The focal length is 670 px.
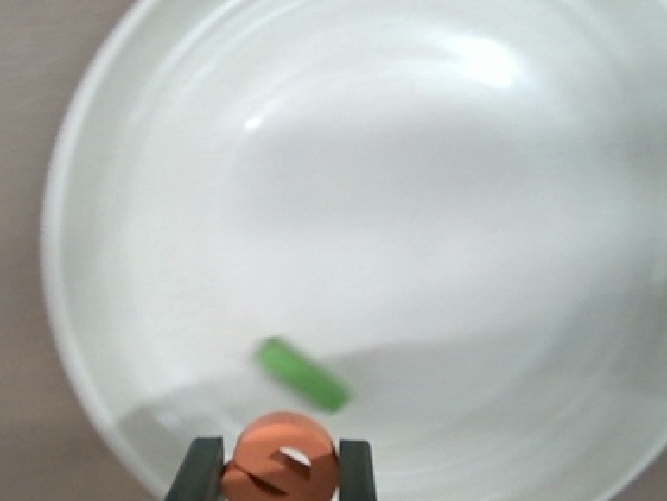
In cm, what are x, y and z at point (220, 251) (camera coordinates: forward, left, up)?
(20.2, 3.4, 0.0)

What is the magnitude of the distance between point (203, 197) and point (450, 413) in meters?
0.106

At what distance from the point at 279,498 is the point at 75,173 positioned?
9.8cm

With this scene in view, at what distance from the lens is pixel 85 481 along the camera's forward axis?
22.1 centimetres

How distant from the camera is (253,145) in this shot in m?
0.197

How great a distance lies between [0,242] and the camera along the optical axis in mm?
202

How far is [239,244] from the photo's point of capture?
7.98 inches

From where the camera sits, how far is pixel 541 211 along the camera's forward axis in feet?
0.682

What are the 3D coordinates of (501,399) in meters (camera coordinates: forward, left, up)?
(0.221, -0.055, -0.049)

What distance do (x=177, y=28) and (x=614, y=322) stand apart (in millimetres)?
159

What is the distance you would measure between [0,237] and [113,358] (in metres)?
0.053

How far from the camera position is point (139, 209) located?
191 millimetres

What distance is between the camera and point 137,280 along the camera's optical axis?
7.72 inches

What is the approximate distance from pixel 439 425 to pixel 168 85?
136mm

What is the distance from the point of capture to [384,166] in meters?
0.202

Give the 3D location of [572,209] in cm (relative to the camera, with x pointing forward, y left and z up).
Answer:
(20.8, -7.4, 1.3)

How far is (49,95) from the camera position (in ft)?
0.636

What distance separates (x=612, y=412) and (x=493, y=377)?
0.039m

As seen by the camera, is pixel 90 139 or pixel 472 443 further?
pixel 472 443

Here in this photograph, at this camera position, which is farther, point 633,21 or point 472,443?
point 472,443
